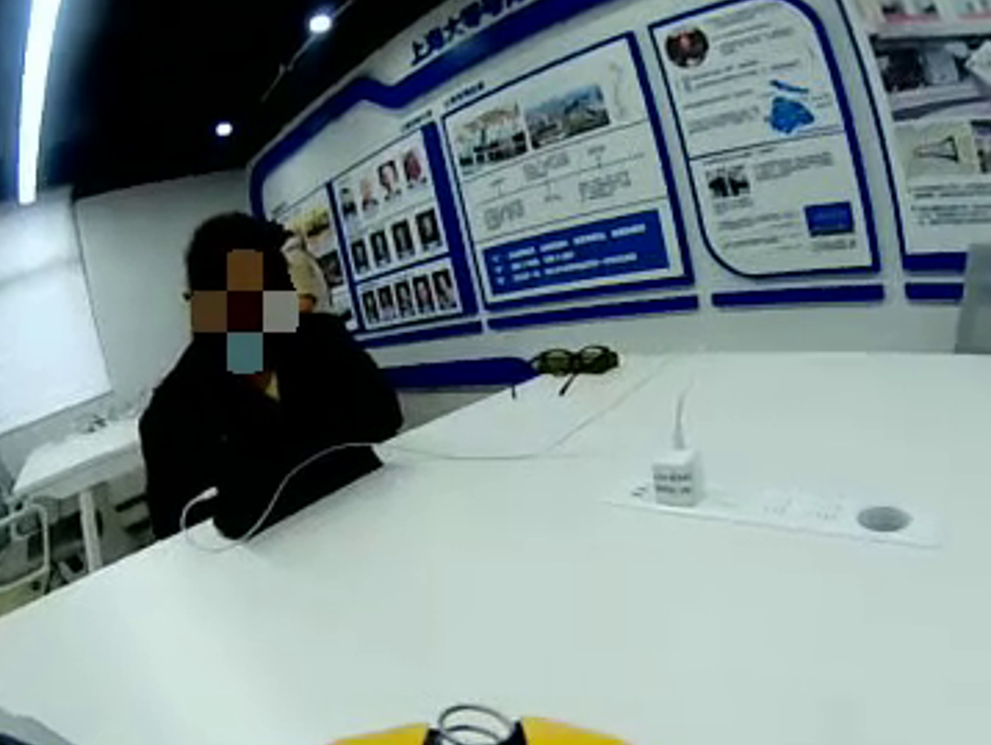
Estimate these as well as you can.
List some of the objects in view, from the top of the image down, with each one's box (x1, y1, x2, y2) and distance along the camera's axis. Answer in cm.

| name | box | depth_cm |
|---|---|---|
| black sunglasses | [531, 346, 620, 396] | 103.2 |
| white power adapter | [653, 388, 703, 507] | 44.1 |
| white power strip | [609, 479, 941, 548] | 39.6 |

